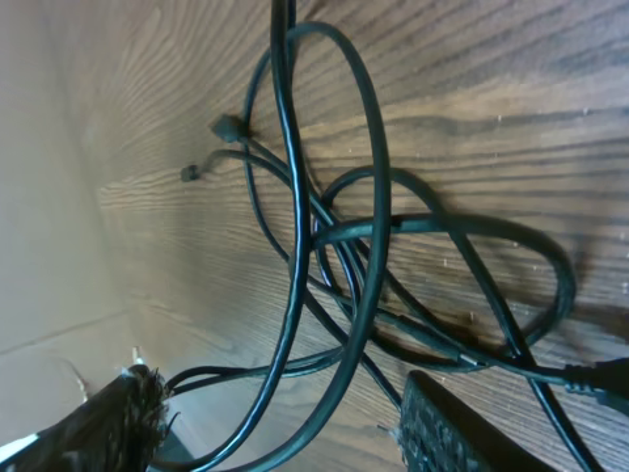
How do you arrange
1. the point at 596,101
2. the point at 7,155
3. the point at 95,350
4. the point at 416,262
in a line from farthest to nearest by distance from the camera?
the point at 95,350 → the point at 7,155 → the point at 416,262 → the point at 596,101

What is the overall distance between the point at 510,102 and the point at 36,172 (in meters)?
0.74

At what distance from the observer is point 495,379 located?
6.72 inches

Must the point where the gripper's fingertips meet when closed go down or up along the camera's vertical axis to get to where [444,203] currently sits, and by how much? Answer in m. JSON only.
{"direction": "up", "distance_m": 0.047}

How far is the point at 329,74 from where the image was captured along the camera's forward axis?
19.6 cm

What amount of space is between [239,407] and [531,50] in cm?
37.8

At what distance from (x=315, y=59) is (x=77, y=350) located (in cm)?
71.3

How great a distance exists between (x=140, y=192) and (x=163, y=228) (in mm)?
66

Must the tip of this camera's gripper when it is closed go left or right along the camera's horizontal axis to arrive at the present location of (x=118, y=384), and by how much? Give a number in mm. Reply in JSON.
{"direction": "left", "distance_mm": 30}

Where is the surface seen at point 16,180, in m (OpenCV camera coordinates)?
(-0.481, -0.090, 0.651)

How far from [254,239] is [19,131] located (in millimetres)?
592

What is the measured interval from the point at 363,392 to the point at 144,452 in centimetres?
17.8

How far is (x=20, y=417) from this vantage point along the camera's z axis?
667 mm

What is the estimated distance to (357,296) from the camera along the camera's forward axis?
0.22m

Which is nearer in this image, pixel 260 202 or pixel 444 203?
pixel 444 203

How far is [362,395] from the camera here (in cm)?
24.2

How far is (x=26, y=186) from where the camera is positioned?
0.66m

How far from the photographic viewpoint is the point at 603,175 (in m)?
0.12

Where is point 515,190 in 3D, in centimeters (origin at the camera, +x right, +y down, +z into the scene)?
(6.6, -1.5, 14.5)

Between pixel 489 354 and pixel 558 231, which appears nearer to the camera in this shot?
pixel 558 231

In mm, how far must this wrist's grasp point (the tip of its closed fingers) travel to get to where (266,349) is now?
236

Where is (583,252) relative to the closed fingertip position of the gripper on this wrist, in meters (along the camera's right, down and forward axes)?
(0.088, -0.029, 0.039)

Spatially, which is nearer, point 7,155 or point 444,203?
point 444,203

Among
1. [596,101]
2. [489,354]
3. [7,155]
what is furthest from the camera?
[7,155]

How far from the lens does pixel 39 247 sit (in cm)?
67.1

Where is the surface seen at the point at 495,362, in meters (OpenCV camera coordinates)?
(0.067, 0.047, 0.162)

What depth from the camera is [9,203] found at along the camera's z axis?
0.65m
